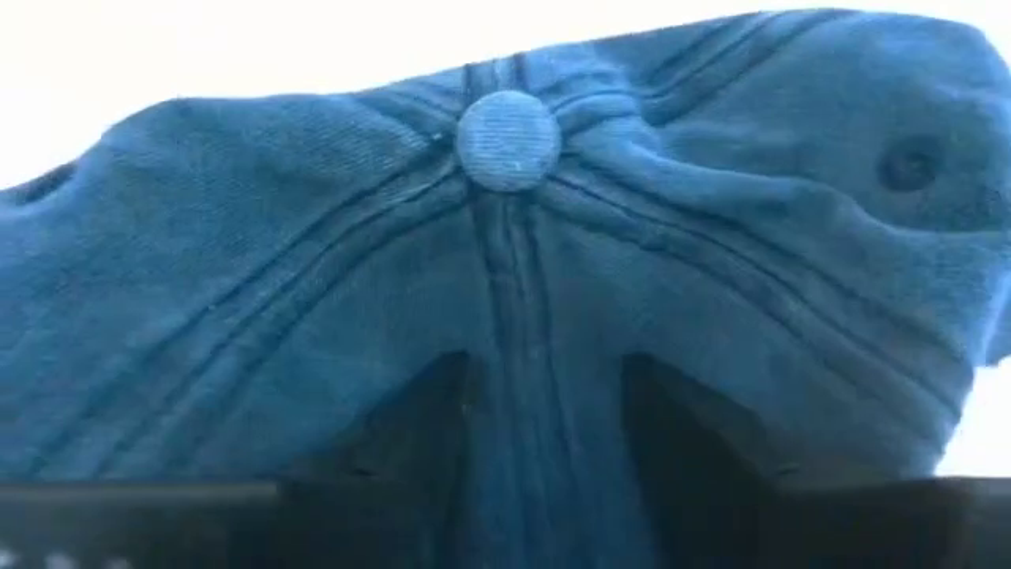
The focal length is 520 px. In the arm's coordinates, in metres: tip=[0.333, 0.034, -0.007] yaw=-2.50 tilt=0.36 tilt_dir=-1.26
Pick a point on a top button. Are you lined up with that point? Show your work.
Top button: at (509, 131)
Spot straight below the gripper: (554, 374)
Offset right in the picture ≈ -0.010 m
Offset up in the picture ≈ 0.050 m
Picture right, in the arm's axes = (cos(yaw), sin(yaw)) = (cos(-2.50), sin(-2.50)) = (-0.801, -0.598)
Picture up, in the arm's axes = (-sin(yaw), cos(yaw)) = (0.598, -0.801)
Move = offset right × picture right + offset up × picture up = -0.010 × (-0.801, -0.598) + 0.050 × (0.598, -0.801) = (0.038, -0.034) m
New position = tip + move = (0.333, 0.034) + (0.038, -0.034) = (0.371, 0.000) m
Distance to move = √(0.038² + (-0.034)²) = 0.051 m
Lined up (within 0.02 m)? 0.051 ≥ 0.02, so no
